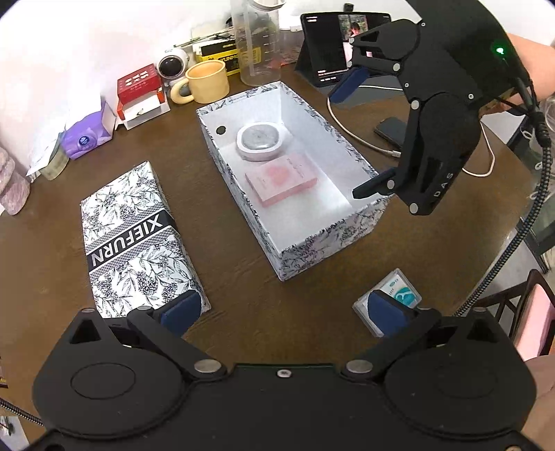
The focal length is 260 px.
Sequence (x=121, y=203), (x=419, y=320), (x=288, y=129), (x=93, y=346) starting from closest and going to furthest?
(x=93, y=346), (x=419, y=320), (x=121, y=203), (x=288, y=129)

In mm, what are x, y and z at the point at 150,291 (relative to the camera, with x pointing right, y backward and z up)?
(-167, -287, -76)

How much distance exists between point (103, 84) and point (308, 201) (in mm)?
566

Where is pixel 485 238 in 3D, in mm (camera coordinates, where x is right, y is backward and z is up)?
(345, -351, -15)

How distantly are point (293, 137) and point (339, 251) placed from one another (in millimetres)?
219

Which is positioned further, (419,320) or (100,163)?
(100,163)

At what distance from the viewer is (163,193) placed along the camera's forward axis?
391mm

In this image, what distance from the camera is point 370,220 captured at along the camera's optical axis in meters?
0.308

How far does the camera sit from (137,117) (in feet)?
1.554

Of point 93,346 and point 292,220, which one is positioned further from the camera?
point 292,220

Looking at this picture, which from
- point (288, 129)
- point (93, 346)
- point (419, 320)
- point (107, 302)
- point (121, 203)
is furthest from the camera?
point (288, 129)

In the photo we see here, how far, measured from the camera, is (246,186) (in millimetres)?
394

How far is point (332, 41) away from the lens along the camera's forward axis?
47.0cm

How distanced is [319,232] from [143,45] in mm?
593

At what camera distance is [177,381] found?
0.167 ft

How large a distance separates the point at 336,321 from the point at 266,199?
191 millimetres

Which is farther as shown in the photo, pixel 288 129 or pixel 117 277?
pixel 288 129

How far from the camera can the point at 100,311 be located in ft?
0.891

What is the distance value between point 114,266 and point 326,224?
30.6 centimetres

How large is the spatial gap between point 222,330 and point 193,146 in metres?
0.331

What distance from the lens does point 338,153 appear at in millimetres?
341

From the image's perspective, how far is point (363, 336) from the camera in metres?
0.294

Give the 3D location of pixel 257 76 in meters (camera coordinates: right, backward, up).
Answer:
(-0.062, -0.512, 0.346)
